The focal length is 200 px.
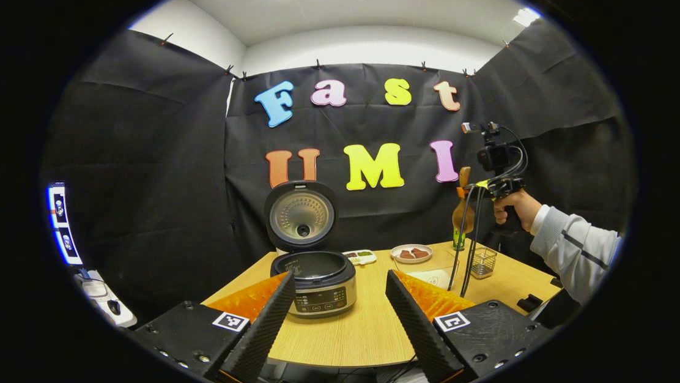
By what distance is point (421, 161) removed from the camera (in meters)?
1.074

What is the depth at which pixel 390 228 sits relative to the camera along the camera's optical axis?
107.3 cm

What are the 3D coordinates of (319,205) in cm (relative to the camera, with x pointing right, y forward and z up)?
(-6.3, 59.9, -5.0)

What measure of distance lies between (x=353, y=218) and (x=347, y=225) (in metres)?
0.055

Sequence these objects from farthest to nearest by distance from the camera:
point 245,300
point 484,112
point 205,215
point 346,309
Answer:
point 484,112
point 205,215
point 346,309
point 245,300

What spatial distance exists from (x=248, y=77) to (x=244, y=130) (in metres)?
0.500

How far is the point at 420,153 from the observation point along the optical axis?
1.079 meters

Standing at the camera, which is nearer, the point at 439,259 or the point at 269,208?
the point at 269,208

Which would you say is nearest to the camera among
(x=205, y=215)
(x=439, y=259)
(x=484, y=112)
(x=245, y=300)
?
(x=245, y=300)

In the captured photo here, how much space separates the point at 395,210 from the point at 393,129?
0.543 metres

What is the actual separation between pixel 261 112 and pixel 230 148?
32.1 cm

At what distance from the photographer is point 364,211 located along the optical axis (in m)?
1.078

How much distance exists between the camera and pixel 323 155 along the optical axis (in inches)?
42.75

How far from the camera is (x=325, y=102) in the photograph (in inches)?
42.82

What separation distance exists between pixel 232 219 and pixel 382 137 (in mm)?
1053

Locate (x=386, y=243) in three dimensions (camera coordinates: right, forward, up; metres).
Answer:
(0.269, 1.070, -0.344)

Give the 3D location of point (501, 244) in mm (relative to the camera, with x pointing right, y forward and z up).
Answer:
(1020, 881, -385)

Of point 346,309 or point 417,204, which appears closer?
point 346,309

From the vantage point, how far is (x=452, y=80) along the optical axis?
103.1cm

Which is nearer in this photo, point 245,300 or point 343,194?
point 245,300

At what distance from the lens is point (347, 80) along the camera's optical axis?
1097 mm

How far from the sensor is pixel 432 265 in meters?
0.662

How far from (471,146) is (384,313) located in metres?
1.164
